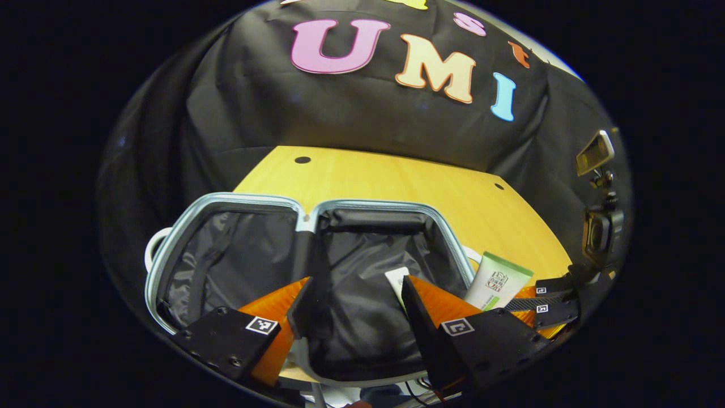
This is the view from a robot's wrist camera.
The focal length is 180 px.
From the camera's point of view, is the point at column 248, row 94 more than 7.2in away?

Yes.

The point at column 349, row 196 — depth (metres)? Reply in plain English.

In camera coordinates, the point at column 349, row 196 has a depth of 0.430m.

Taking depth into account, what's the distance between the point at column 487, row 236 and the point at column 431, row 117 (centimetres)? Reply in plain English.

Taking depth into account, the point at column 487, row 236 and the point at column 431, row 117 are 50.3cm apart.

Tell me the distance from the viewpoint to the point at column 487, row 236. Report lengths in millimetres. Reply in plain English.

From the viewpoint of this photo, the point at column 487, row 236 is 377mm away.

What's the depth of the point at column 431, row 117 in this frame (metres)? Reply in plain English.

Measured from the camera, the point at column 431, row 117 is 0.558m away.

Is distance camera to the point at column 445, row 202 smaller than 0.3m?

No.

